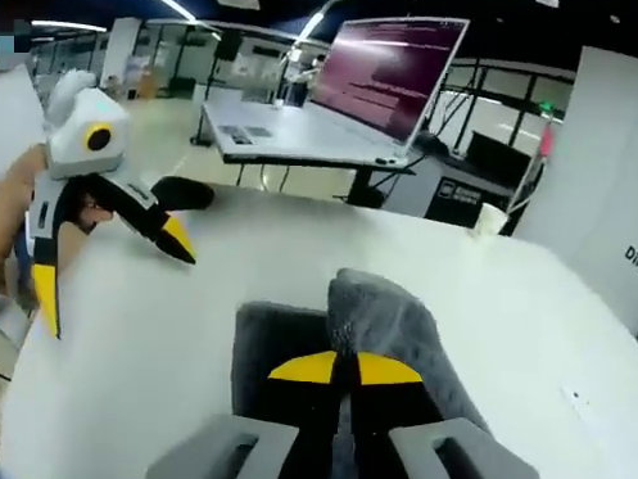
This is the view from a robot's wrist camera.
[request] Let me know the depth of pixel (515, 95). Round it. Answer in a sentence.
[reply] Pixel (515, 95) has a depth from the camera of 2.65 meters.
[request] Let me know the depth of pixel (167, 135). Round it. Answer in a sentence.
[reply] Pixel (167, 135) has a depth from the camera of 3.22 meters.
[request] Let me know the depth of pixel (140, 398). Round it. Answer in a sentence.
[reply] Pixel (140, 398) has a depth from the camera of 0.13 meters.
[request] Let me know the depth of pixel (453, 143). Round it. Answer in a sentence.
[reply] Pixel (453, 143) has a depth from the camera of 3.87 meters.
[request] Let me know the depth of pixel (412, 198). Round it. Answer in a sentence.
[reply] Pixel (412, 198) has a depth from the camera of 2.17 meters.
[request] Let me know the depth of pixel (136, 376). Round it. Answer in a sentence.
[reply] Pixel (136, 376) has a depth from the camera of 0.15 meters.
